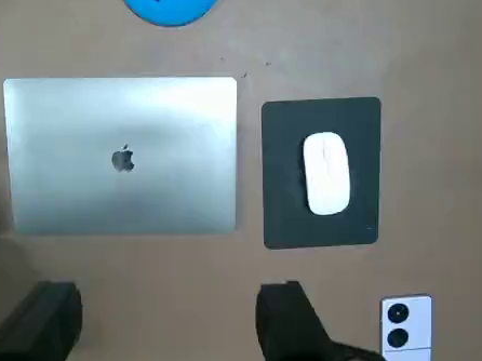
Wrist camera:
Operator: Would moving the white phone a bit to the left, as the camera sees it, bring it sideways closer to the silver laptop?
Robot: yes
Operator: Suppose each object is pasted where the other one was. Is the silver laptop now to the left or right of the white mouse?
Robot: right
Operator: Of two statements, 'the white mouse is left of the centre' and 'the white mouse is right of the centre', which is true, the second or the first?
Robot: the second
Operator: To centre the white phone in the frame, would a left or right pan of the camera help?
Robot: right
